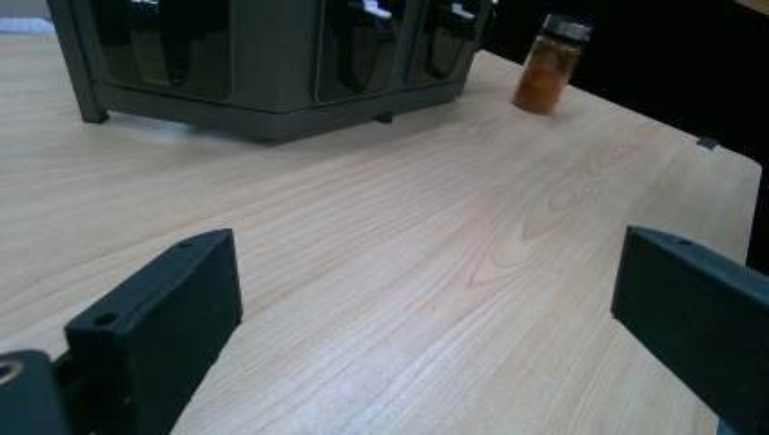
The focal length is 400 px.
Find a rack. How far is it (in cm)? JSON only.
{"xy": [262, 62], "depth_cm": 27.2}
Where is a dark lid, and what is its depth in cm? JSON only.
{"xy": [568, 28], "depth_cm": 44.7}
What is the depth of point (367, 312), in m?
0.20
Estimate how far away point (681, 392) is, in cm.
20.0
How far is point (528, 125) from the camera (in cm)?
47.3
